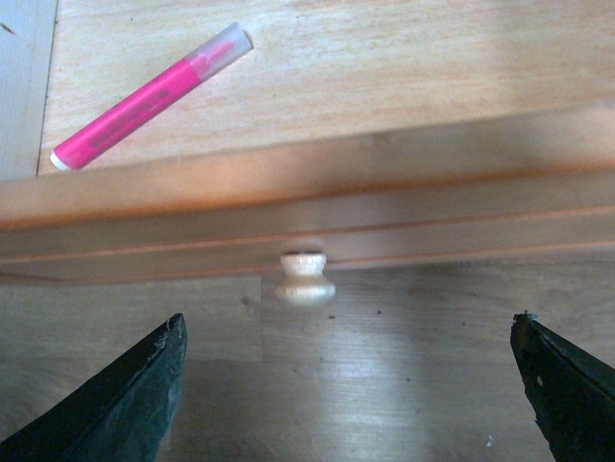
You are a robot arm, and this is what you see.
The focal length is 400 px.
What's the range from the camera to point <43, 392>? Tell me briefly.
In this image, the depth of point <43, 392> is roughly 0.536 meters.

How far back from the lens is the pink marker seen at <140, 97>? Tell me briefly.
The camera is separated from the pink marker seen at <140, 97> by 0.221 meters.

what's the real distance point <355, 280> to the pink marker seen at <140, 97>
Tell me briefly.
distance from point <355, 280> to the pink marker seen at <140, 97> is roughly 0.333 meters

quick q: point <468, 414> farther from cam than point <59, 185>? Return a boolean.
true

